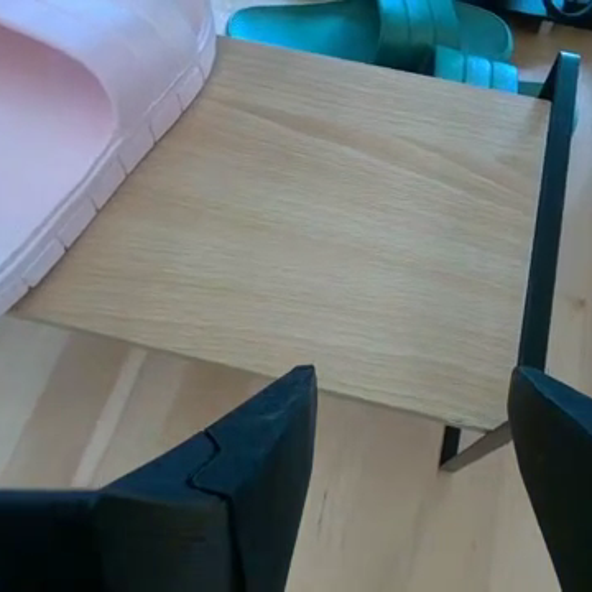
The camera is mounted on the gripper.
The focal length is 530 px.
If a scanner moves across this frame left to right, which of the pink slide located at x=87, y=68 or the green slide located at x=387, y=33 gets scanned earlier?
[A] the green slide
[B] the pink slide
Answer: [B] the pink slide
If this image were projected onto a thin translucent screen, which side of the pink slide located at x=87, y=68 would the green slide located at x=387, y=33 seem to be on, left or right, to someone standing beside the projector?
[A] left
[B] right
Answer: [B] right
